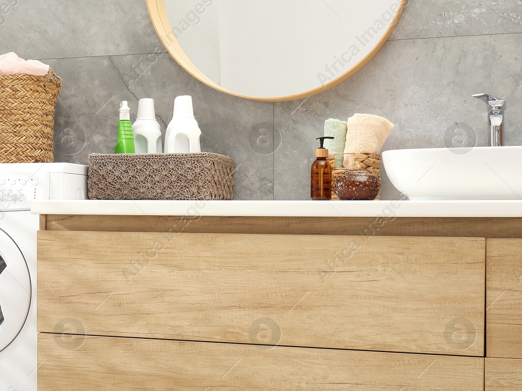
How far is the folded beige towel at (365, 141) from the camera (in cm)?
190.5
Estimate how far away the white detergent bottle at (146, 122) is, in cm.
212.9
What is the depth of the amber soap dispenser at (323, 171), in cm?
192.6
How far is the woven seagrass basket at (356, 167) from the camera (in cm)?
190.0
